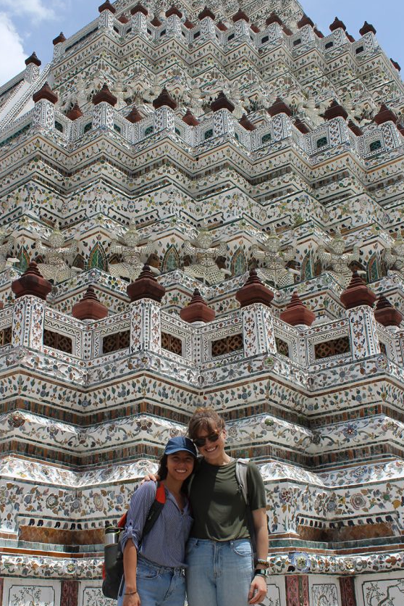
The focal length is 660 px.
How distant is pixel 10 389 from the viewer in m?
7.37

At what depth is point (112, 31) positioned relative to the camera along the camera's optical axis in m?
22.9

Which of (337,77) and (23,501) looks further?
(337,77)

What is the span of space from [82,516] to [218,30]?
858 inches

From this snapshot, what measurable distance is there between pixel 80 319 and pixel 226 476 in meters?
5.62

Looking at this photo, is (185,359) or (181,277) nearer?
(185,359)

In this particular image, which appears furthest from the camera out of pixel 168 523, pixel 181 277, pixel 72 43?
pixel 72 43

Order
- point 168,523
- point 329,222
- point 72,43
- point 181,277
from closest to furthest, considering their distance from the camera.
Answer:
point 168,523 → point 181,277 → point 329,222 → point 72,43

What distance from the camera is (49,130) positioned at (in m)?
15.4

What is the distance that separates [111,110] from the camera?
16.2 meters

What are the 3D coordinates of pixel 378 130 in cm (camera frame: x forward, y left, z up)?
(1763, -466, 456)

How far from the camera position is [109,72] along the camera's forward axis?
21.8 meters

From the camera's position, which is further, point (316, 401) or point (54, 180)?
point (54, 180)

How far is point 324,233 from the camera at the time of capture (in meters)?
13.6

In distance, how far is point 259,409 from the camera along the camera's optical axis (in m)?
7.81

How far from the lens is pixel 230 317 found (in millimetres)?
8558

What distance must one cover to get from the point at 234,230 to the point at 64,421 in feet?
20.8

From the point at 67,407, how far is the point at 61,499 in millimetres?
1213

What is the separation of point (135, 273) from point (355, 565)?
6.75m

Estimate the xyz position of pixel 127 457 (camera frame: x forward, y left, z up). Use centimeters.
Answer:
(738, 85, -175)

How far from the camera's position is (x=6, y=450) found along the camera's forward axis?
7.02 meters

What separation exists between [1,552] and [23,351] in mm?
2243

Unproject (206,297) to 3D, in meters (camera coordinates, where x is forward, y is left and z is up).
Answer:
(11.38, -0.08, 0.09)
